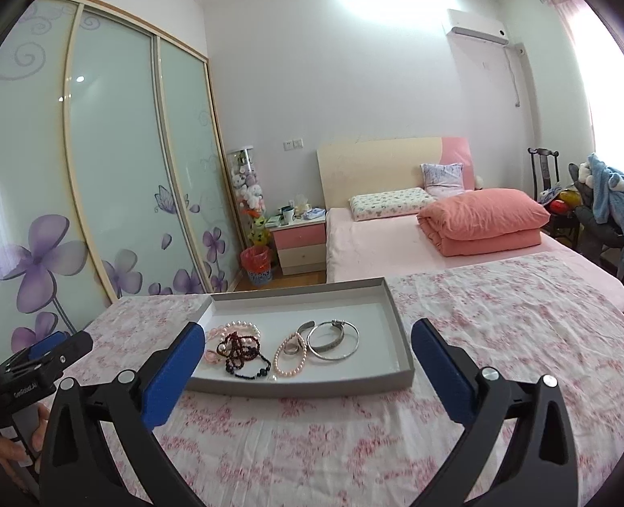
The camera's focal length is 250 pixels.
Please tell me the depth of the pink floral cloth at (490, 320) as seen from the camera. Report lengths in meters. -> 0.289 meters
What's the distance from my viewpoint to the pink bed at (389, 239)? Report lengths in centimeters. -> 142.8 centimeters
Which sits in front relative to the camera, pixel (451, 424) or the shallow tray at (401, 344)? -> pixel (451, 424)
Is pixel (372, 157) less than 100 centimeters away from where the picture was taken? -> no
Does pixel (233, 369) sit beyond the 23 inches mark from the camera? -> no
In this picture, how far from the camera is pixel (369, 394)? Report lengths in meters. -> 0.239 meters
